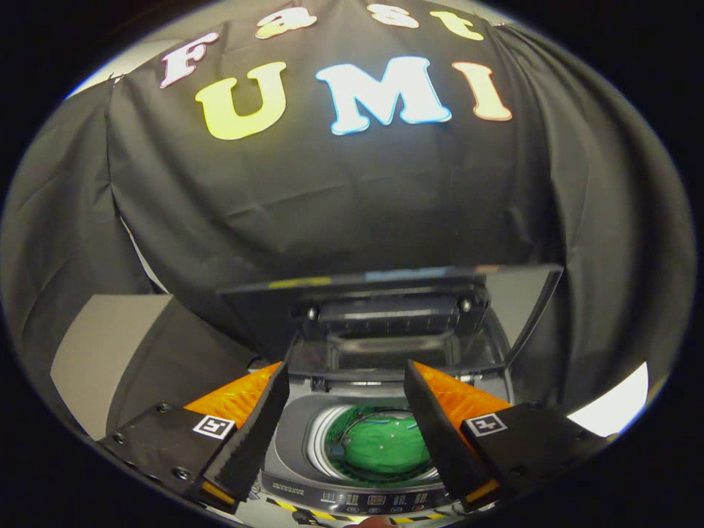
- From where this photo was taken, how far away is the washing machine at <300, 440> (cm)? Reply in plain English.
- From the viewpoint of this photo, the washing machine at <300, 440> is 29.7 centimeters away.
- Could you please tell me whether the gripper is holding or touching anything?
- The gripper's jaws are open and do not appear to be holding anything.
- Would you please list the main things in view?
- Gripper jaws, top-loading washing machine, green material, black cloth, colourful letters
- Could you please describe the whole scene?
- A fisheye view looks past two open gripper jaws with orange parts towards a grey top-loading machine with its lid raised and something green inside its opening. Behind it hangs a black cloth with colourful letters spelling "Fast UMI". A pale boxy object stands partly in view on the left.
